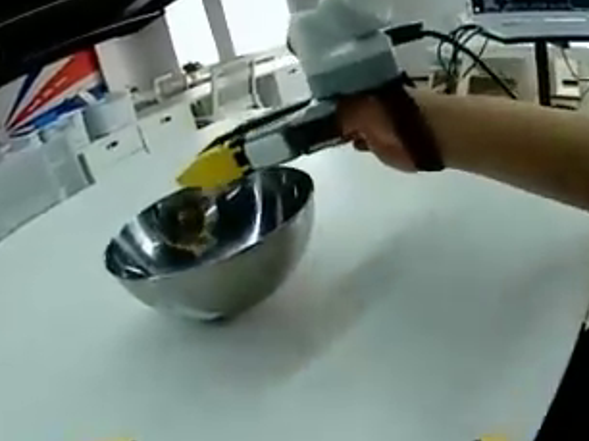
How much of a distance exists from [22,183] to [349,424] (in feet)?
4.729

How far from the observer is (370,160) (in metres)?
0.645

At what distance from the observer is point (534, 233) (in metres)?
0.353

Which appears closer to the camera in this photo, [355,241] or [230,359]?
[230,359]

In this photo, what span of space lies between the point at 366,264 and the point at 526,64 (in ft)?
7.563

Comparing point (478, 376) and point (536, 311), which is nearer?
point (478, 376)

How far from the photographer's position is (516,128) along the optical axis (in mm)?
265

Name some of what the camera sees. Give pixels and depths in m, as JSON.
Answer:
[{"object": "white table", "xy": [314, 361], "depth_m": 0.290}]

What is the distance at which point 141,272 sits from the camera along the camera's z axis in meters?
0.372

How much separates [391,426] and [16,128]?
8.920 m

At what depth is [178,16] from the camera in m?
6.147

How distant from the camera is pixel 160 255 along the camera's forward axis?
0.395m

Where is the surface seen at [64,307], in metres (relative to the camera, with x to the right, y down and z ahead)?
(-0.308, 0.109, 0.472)

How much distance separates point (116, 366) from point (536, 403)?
1.135ft

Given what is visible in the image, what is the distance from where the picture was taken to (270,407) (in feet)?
0.847

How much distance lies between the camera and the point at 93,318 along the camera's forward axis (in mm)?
427

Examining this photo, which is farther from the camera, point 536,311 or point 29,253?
point 29,253

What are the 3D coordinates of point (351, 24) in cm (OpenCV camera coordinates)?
(3.6, -13.0, 24.6)
